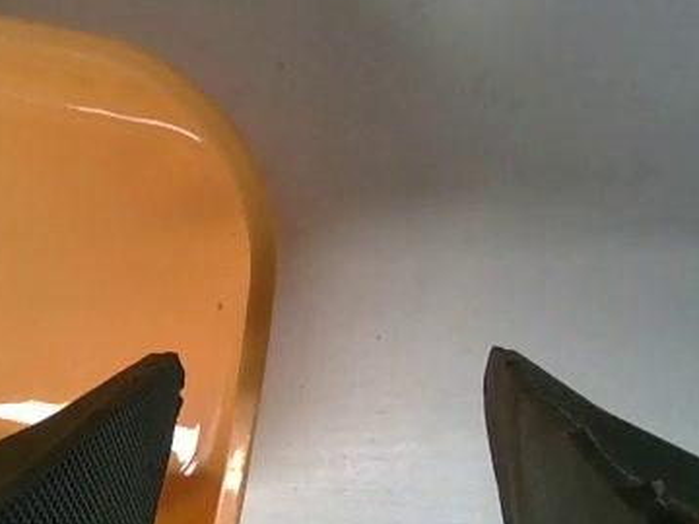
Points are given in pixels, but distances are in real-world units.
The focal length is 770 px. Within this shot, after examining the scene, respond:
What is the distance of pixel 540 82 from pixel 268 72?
0.254 feet

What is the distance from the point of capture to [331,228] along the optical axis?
0.749 feet

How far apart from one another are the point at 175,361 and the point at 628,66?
0.148 metres

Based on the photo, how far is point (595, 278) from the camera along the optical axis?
224mm

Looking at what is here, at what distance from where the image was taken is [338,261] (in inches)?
9.03

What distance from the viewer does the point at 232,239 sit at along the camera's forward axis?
22.6cm

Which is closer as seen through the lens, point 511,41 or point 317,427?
point 511,41

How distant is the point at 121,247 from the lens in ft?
0.755

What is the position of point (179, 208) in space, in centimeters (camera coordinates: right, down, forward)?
(-5.0, -1.6, 22.6)

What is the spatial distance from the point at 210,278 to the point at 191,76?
2.36 inches

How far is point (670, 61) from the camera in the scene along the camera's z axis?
0.701 feet

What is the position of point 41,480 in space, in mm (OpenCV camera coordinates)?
(-35, 25, 85)

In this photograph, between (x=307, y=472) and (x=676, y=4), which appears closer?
(x=676, y=4)

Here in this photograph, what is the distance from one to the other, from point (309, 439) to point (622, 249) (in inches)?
4.35

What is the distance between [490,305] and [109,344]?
0.117m

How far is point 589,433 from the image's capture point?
0.099m

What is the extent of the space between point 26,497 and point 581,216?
0.586 ft

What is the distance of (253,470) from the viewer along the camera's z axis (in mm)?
242

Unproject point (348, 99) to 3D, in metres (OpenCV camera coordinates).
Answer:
(0.000, -0.047, 0.222)

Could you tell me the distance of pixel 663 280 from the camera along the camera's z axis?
0.223 m
